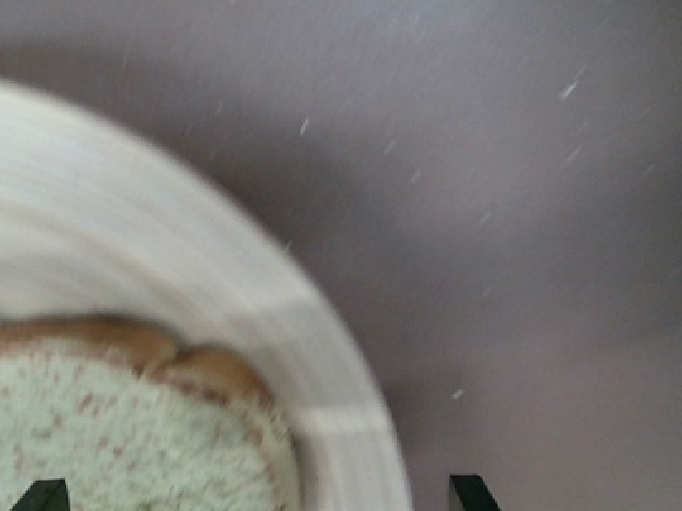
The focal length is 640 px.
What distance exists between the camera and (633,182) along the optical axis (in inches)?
8.30

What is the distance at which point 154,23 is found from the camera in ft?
0.617

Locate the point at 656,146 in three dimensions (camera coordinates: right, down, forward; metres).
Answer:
(0.100, -0.035, 0.208)

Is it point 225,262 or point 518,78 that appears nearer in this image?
point 225,262

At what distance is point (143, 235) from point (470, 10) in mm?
117

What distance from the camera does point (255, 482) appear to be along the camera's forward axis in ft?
0.616

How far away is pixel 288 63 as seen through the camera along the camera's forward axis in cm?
19.4

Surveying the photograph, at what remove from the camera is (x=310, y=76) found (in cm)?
19.5

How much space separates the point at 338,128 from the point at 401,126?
0.064ft

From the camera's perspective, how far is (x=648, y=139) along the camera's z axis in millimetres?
208

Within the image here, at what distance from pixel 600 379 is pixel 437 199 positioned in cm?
8.8

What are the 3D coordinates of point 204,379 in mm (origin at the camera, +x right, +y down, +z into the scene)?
(-38, 35, 178)

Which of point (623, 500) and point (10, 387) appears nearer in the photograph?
point (10, 387)

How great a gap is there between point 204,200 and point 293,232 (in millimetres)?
52

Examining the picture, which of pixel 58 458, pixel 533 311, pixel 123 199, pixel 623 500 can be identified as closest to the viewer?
pixel 123 199

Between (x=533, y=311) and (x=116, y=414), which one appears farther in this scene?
(x=533, y=311)

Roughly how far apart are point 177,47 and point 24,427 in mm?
122

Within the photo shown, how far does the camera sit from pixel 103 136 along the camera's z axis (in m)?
0.154

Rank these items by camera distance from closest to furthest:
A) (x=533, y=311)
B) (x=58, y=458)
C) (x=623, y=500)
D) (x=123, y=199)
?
(x=123, y=199) → (x=58, y=458) → (x=533, y=311) → (x=623, y=500)

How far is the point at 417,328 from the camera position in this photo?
22.0 cm

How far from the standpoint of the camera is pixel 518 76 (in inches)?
7.85

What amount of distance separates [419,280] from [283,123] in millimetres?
68

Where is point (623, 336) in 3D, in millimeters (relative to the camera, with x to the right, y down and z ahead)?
(97, 28, 225)
